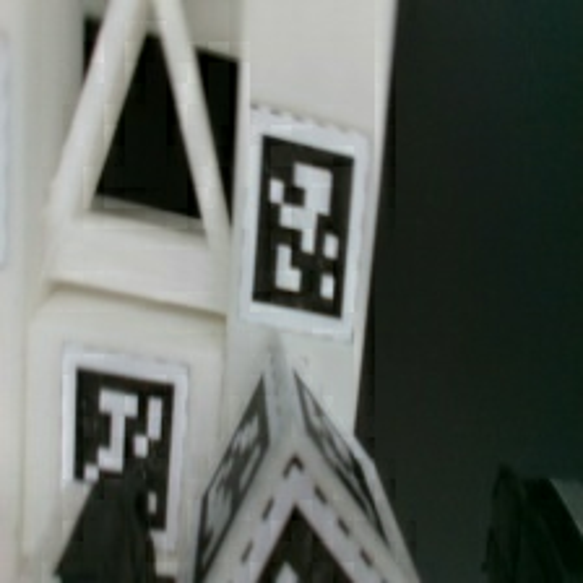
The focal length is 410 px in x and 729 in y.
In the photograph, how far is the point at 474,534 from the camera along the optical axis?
0.697 ft

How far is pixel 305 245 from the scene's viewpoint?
0.087 m

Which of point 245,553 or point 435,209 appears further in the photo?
point 435,209

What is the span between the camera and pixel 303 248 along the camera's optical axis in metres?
0.087

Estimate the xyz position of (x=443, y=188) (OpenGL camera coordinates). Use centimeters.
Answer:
(6.7, 2.5, -18.5)

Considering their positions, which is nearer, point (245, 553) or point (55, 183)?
point (245, 553)

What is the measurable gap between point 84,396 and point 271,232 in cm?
4.3

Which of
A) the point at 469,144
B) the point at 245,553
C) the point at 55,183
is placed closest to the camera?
the point at 245,553

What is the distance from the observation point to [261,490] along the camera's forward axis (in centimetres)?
6.0

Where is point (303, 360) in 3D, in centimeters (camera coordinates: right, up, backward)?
(0.2, -0.9, -9.0)

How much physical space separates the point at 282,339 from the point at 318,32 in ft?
0.119

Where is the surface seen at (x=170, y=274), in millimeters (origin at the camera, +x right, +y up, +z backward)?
(-28, 2, -90)

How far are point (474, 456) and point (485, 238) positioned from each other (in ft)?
0.205

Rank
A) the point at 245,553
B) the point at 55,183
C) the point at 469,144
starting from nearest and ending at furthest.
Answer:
the point at 245,553
the point at 55,183
the point at 469,144

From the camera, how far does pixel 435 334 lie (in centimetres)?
19.5

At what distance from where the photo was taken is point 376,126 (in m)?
0.085

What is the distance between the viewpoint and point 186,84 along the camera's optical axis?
0.291 feet

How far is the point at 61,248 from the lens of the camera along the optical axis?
0.284 feet

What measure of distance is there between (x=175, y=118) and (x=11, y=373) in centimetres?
10.2

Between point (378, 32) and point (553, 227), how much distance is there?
15.5 cm

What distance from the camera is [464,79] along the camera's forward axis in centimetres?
17.9

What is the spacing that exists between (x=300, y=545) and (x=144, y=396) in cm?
4.2

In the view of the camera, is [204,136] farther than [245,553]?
Yes
